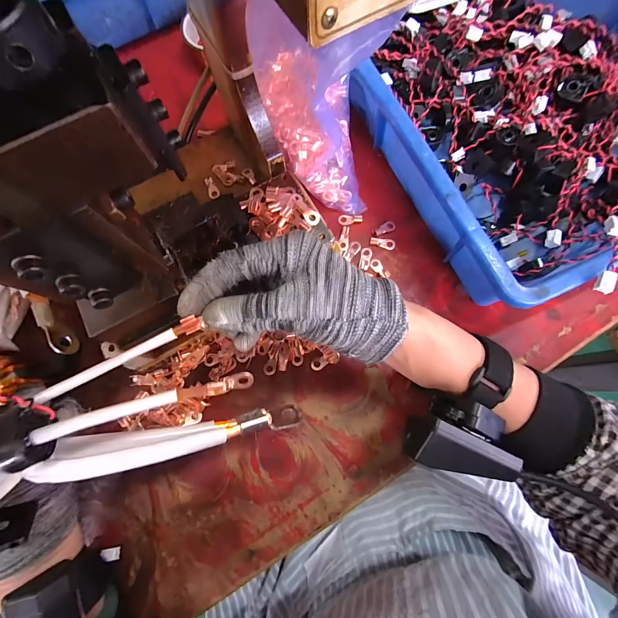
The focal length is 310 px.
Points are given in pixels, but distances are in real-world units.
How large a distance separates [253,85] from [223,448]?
0.30 metres

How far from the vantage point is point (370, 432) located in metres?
0.28

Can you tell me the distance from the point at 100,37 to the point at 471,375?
0.56 m

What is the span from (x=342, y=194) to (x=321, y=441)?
247 millimetres

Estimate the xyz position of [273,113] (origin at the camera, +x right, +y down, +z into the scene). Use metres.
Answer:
(-0.035, -0.190, 0.307)

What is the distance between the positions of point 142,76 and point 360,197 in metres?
0.24

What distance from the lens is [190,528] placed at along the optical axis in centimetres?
26.5

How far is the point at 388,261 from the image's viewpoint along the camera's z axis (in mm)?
322

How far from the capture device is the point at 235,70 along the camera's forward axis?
228 millimetres

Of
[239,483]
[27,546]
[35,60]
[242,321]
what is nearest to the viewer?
[35,60]

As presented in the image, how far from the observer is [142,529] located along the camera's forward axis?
267 millimetres

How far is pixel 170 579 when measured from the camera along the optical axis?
25.7 centimetres

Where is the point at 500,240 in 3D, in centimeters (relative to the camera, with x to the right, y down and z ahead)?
(19.1, -6.8, 31.4)

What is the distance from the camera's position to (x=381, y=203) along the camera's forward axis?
341 mm

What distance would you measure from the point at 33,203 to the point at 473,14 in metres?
0.46

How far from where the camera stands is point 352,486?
269 mm

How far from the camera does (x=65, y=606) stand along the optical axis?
0.606 ft

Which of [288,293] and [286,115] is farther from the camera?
[286,115]

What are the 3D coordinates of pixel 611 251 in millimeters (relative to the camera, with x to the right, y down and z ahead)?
(224, -42, 233)

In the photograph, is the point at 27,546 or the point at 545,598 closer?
the point at 27,546

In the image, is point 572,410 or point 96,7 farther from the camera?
point 96,7

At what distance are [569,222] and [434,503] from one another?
28.7cm

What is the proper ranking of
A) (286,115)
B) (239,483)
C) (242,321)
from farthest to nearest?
(286,115)
(239,483)
(242,321)
